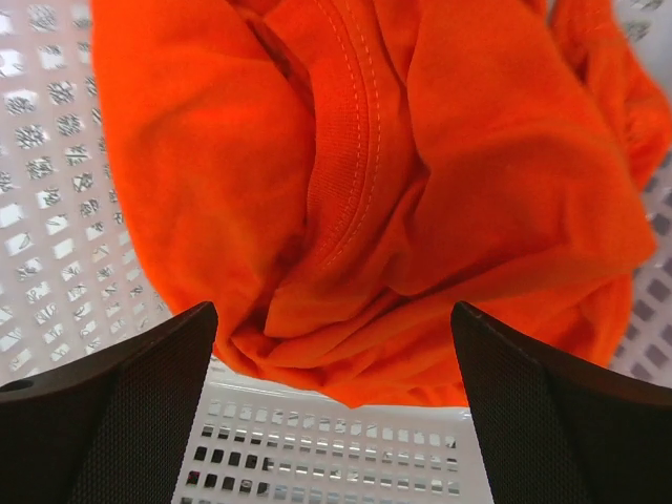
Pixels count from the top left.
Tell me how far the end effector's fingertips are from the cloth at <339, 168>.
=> 5.0 centimetres
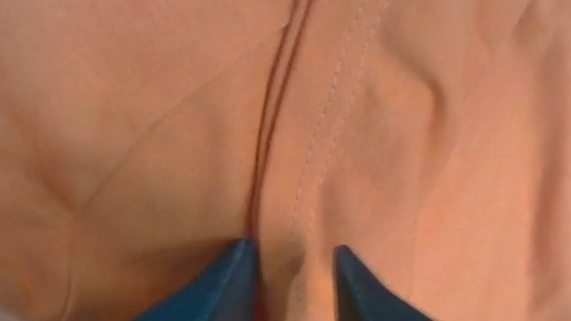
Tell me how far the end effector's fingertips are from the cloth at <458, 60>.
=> 7.1 centimetres
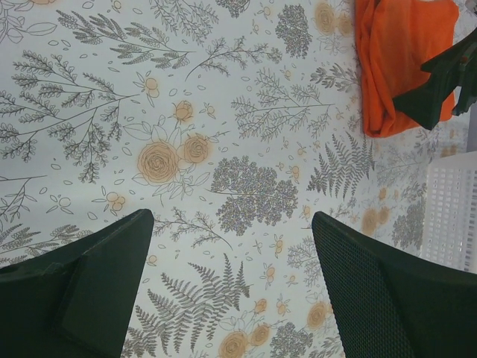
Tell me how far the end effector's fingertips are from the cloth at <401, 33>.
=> 44.3 centimetres
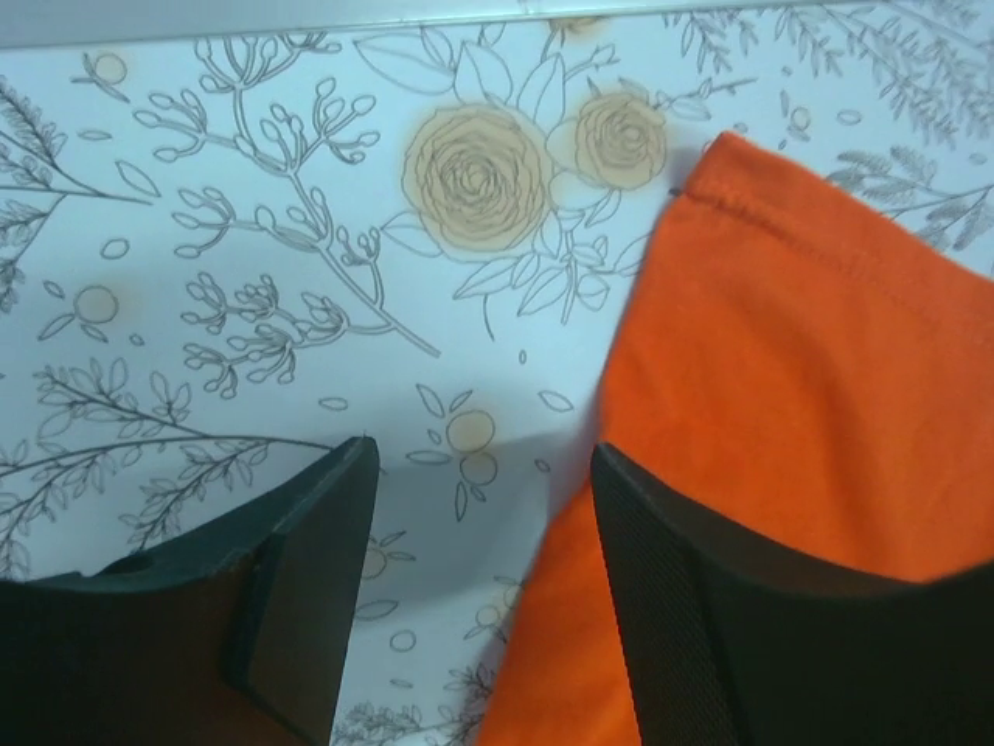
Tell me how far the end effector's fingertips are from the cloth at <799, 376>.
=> 9.5 centimetres
